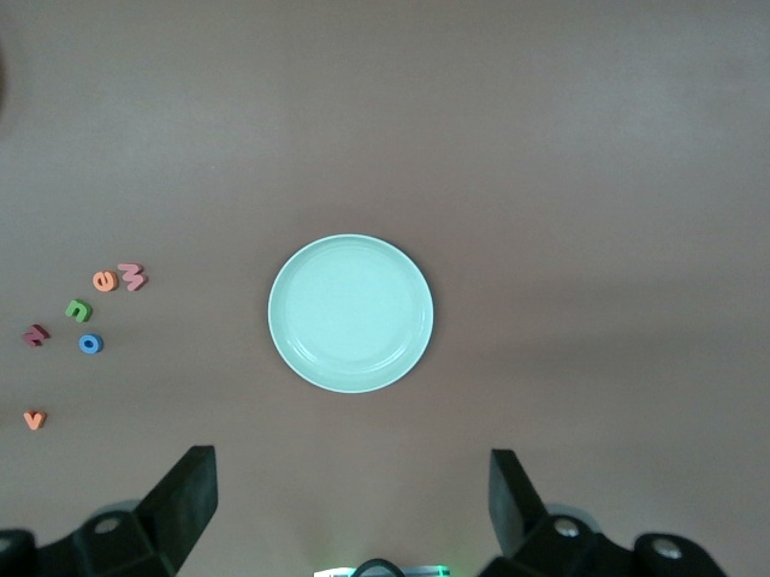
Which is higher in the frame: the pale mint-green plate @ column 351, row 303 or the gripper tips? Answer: The pale mint-green plate @ column 351, row 303.
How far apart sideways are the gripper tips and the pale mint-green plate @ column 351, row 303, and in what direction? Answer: Left 30 millimetres.
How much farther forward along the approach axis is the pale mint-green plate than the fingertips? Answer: 417 millimetres.
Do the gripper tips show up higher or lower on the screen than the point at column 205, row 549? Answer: Higher.
